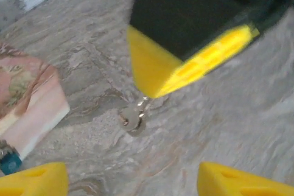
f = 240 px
Query: How far must the arm move sideways so the gripper is aligned with the padlock seen at x=6, y=156 in cm? Reply in plain English.
Result: To be in line with the padlock seen at x=6, y=156, the fingertips should slide 15.2cm to the left.
Query: Is the gripper going to be short of the padlock seen at x=6, y=156 even after moving 30cm in the direction it points?
Result: no
